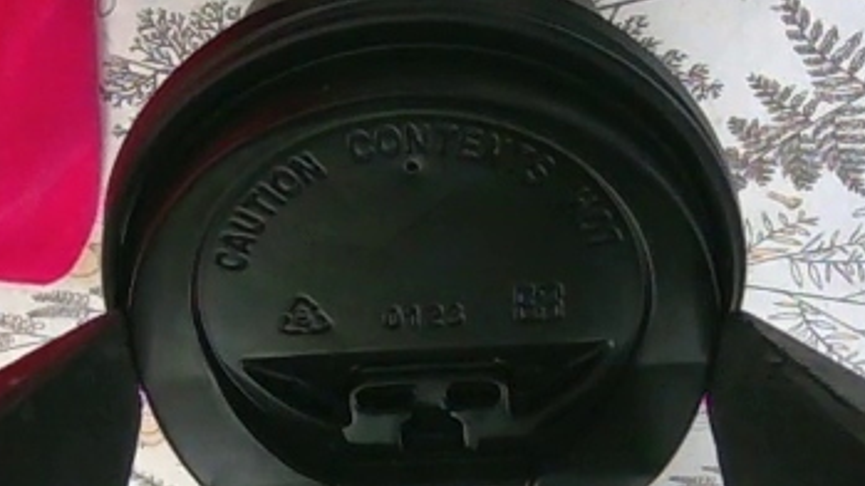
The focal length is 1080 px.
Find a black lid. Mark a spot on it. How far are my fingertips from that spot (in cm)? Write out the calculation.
Where the fingertips would meet: pixel (420, 330), depth ~ 14.9 cm
Black lid: pixel (420, 259), depth ~ 13.5 cm
Forward = object depth - fingertip depth = 13.5 - 14.9 = -1.4 cm
Right of the fingertips ~ 0.0 cm
Down from the fingertips ~ -1.1 cm
Total distance = sqrt(forward**2 + right**2 + down**2) = sqrt((-1.4)**2 + 0.0**2 + (-1.1)**2) = 1.8 cm
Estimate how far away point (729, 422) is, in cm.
13.7
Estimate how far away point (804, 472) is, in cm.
11.0
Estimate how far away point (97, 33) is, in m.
0.235
